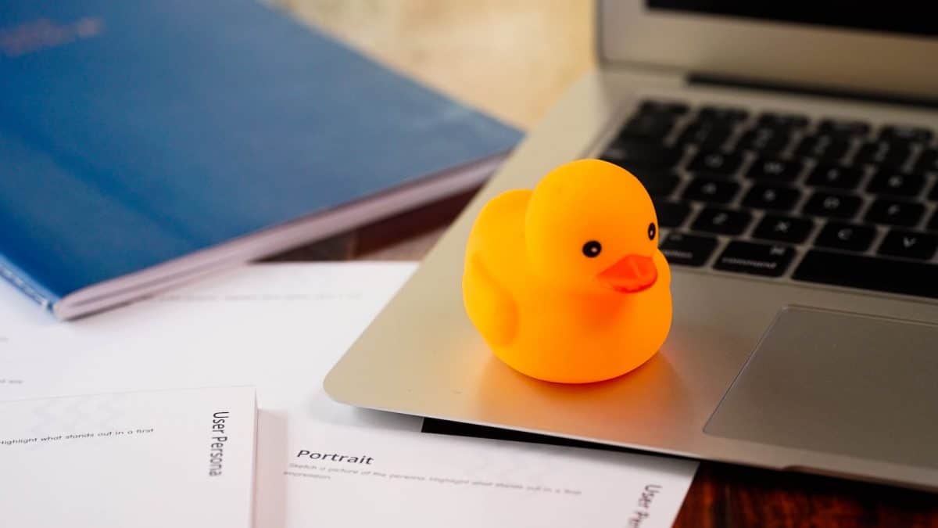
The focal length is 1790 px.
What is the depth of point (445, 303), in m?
0.445
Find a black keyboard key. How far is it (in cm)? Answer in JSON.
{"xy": [755, 258], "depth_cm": 45.1}
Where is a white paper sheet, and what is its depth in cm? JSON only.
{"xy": [455, 480], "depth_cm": 38.9}
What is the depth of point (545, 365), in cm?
39.9
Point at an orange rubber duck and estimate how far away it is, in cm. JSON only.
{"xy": [569, 274], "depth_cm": 38.4}
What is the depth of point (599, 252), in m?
0.380
